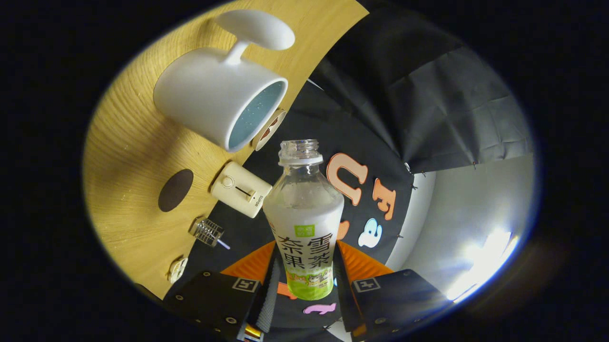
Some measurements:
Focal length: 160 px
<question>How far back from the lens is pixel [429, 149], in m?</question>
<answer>Somewhere near 1.072 meters.</answer>
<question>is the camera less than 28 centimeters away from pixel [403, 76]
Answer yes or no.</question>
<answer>No.</answer>
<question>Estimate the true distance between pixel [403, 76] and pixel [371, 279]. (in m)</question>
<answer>That's roughly 1.053 meters.</answer>
